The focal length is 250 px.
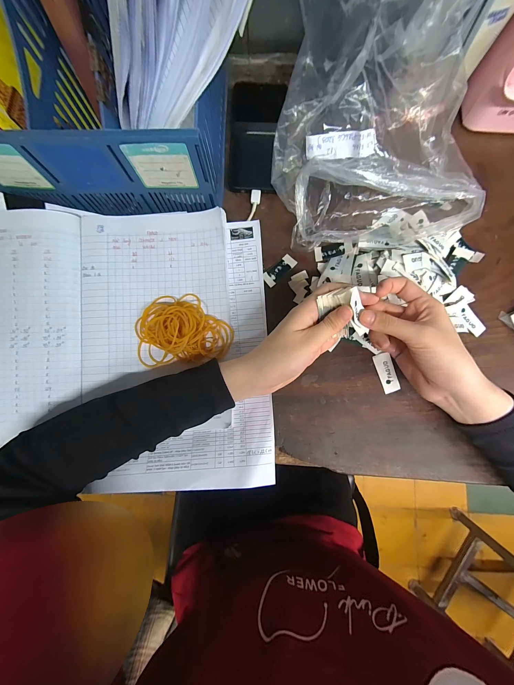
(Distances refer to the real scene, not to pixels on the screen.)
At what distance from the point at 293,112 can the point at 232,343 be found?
28.0cm

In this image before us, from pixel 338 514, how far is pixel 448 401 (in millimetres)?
324

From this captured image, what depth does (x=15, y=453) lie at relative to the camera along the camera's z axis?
0.22m

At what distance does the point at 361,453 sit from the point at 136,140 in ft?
1.27

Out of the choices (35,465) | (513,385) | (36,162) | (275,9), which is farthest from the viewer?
(275,9)

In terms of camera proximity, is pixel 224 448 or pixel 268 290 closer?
pixel 224 448

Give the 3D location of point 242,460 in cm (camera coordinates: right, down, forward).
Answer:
(-1.5, 12.1, 25.8)

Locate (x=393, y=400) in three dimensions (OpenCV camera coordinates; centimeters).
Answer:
(16.4, 7.0, 30.1)

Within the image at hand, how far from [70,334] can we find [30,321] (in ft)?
0.14

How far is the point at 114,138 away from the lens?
0.710ft

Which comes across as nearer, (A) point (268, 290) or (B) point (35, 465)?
(B) point (35, 465)

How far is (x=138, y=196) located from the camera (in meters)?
0.28

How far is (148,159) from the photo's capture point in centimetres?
23.6

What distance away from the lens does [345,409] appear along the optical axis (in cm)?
30.1

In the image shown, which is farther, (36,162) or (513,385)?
(513,385)

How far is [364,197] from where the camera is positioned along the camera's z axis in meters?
0.31

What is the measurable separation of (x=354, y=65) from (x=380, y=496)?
45.73 inches

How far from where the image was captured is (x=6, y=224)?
0.893 ft

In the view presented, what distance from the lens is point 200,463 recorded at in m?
0.26

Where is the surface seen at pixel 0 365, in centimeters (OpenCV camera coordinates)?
(-27.4, 2.4, 26.8)

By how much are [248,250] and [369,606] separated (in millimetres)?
370

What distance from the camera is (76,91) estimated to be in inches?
10.72

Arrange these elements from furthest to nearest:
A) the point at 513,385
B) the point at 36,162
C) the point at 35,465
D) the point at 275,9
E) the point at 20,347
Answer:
1. the point at 275,9
2. the point at 513,385
3. the point at 20,347
4. the point at 36,162
5. the point at 35,465
